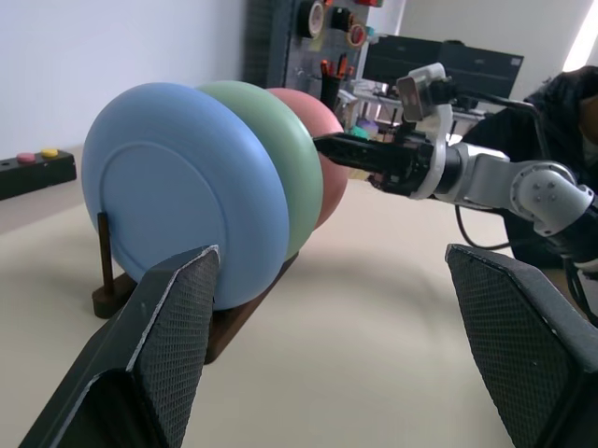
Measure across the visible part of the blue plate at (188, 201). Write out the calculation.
Real size ≈ 16.3 cm
Edges: (125, 91), (245, 301)
Apparent size = √((245 - 125)² + (301 - 91)²) = 242 px
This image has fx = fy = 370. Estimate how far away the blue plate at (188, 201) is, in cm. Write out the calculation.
Depth = focal length · real size / apparent size = 370 · 16.3 / 242 = 24.9 cm
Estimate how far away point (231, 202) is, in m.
0.239
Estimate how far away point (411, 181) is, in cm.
35.1
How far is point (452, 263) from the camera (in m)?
0.103
